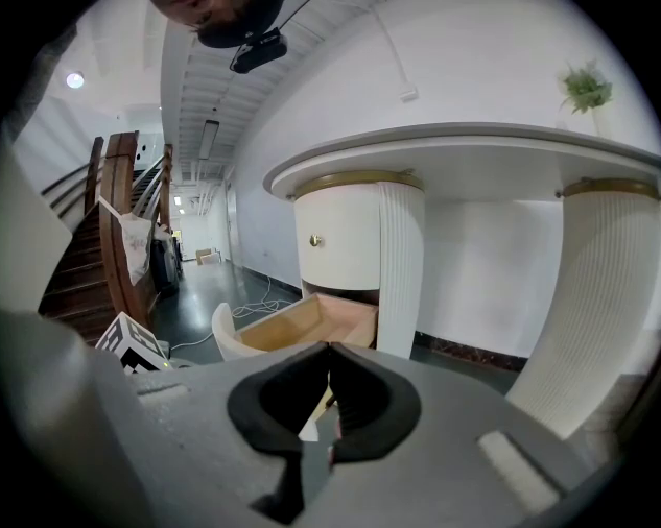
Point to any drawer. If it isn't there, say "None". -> (308,319)
